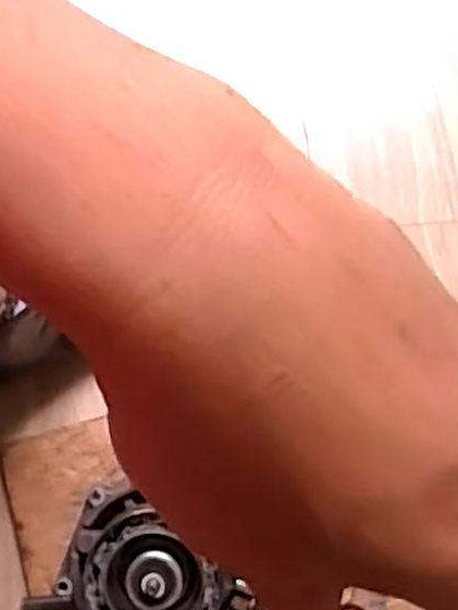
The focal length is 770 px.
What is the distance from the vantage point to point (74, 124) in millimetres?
125

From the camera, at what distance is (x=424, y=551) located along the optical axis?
15.0 centimetres

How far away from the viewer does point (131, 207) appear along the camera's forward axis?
0.123 metres

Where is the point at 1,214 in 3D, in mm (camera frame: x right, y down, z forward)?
(-37, -15, 125)

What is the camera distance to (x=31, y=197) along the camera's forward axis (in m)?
0.123

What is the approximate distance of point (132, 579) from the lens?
1.523 ft

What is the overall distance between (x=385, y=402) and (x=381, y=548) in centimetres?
2.9

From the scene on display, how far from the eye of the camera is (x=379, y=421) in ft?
0.458

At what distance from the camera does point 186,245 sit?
123mm

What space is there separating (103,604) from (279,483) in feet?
1.245

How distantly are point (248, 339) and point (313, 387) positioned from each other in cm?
1.5

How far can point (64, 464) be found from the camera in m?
0.664

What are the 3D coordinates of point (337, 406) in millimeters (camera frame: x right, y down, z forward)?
(19, 18, 135)

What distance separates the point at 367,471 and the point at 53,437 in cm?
56.8

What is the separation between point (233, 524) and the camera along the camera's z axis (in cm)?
15.1

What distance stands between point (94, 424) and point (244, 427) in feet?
1.877

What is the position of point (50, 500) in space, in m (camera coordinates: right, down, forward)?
(-0.155, 0.170, 0.650)
